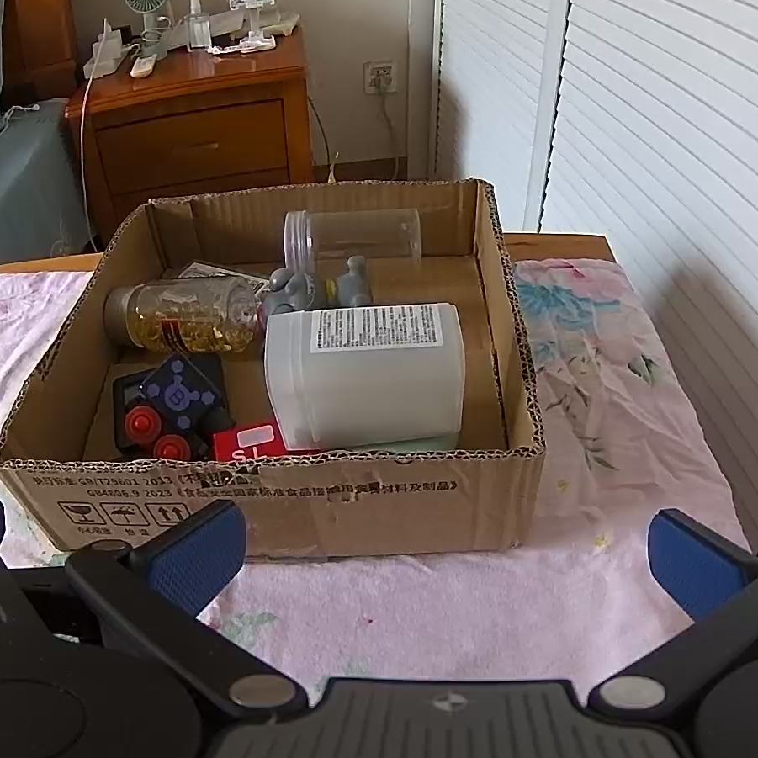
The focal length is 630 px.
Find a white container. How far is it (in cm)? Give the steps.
Pixel: (379, 374)
Edges: (266, 384), (464, 369)
Size in pixels = √((464 − 266)² + (384 − 369)²) = 199 px
True size ≈ 8.4 cm
Depth = focal length × true size ÷ size in pixels = 630 × 8.4 ÷ 199 = 26.6 cm
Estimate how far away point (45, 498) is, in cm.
24.3
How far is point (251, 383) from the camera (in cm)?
35.3
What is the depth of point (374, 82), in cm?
147.3
